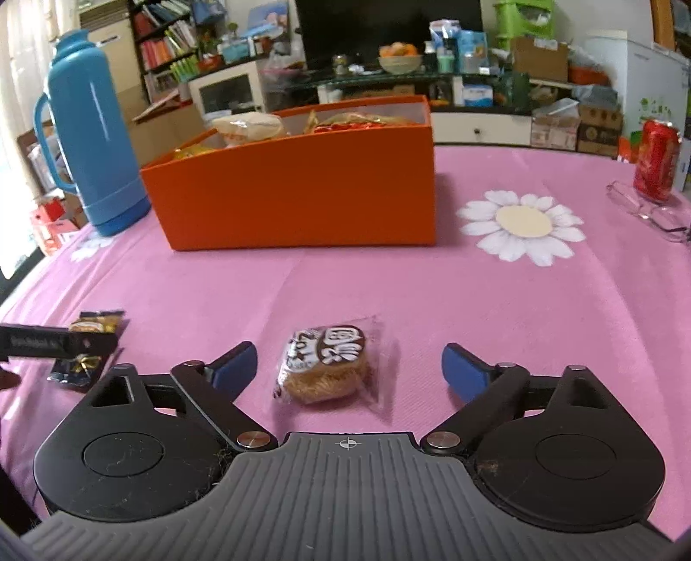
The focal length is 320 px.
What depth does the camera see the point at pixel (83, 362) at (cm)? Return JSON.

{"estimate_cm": 17.1}

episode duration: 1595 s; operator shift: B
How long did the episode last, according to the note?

1595 s

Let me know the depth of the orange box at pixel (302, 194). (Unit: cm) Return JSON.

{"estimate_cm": 25.5}

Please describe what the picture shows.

A gripper reaches toward a small wrapped snack on a pink covered table, with an orange box of packets, a blue flask and a red can further back and a cluttered room behind.

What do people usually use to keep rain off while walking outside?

An umbrella

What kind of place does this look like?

A cluttered room in a home

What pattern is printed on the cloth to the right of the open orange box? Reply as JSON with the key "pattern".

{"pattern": "white daisy flower"}

